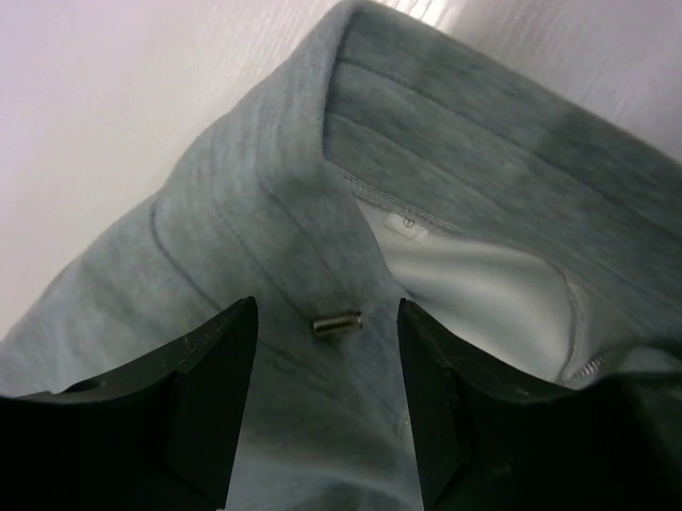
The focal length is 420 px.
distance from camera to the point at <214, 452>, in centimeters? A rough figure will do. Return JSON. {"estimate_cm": 10}
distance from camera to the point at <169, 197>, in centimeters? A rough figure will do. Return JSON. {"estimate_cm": 18}
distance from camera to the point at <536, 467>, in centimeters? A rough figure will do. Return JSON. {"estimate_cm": 5}
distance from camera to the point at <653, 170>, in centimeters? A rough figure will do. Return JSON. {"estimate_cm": 16}
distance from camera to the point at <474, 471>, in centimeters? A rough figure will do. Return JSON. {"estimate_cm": 7}
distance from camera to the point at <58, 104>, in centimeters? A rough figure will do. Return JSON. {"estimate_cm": 19}
